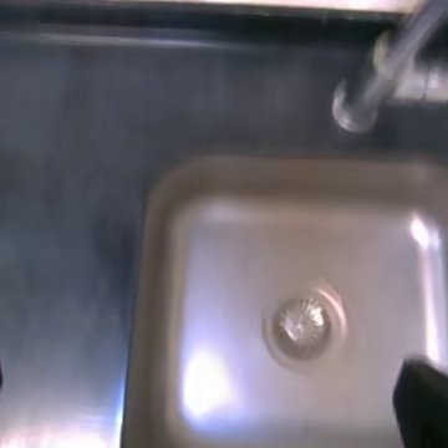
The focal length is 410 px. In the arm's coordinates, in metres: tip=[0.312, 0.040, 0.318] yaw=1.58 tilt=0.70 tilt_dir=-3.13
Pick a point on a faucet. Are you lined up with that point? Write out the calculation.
Faucet: pixel (386, 75)
Where the gripper would land, going straight down: (200, 325)
Gap right in the image ≈ 0.154 m
Gap up in the image ≈ 0.215 m
Image right, in the arm's axes = (cos(yaw), sin(yaw)) = (cos(1.58), sin(1.58)) = (-0.009, 1.000)
Image up, in the arm's axes = (-sin(yaw), cos(yaw)) = (-1.000, -0.009)
Move = gap right * image right + gap up * image up = 0.154 * (-0.009, 1.000) + 0.215 * (-1.000, -0.009) = (-0.216, 0.152) m
New position = tip + move = (0.312, 0.040) + (-0.216, 0.152) = (0.096, 0.192) m
Distance to move = sqrt((-0.216)^2 + 0.152^2) = 0.264 m
Lined up (within 0.02 m)? 0.264 >= 0.02, so no
